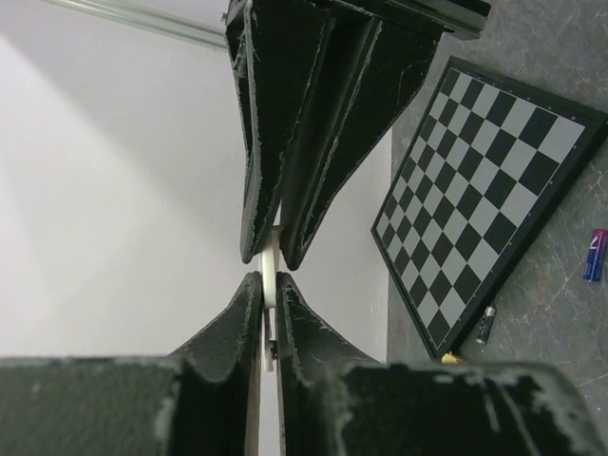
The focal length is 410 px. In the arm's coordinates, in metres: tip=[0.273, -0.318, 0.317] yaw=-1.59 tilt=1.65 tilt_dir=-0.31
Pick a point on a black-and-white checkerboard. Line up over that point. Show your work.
Black-and-white checkerboard: at (484, 180)
Where the gripper would land: right of the picture
Offset right in the picture ≈ -0.051 m
Offset up in the picture ≈ 0.311 m
Picture right, in the arm's axes = (cos(yaw), sin(yaw)) = (cos(-1.59), sin(-1.59)) = (-0.019, -1.000)
Picture up, in the arm's axes = (-sin(yaw), cos(yaw)) = (1.000, -0.019)
Move = offset right × picture right + offset up × picture up = -0.051 × (-0.019, -1.000) + 0.311 × (1.000, -0.019) = (0.312, 0.045) m
Goal = tip + move = (0.273, -0.318) + (0.312, 0.045) = (0.585, -0.273) m
Distance to move = √(0.312² + 0.045²) = 0.315 m
Lined up before the move (within 0.02 m)? 0.315 ≥ 0.02, so no
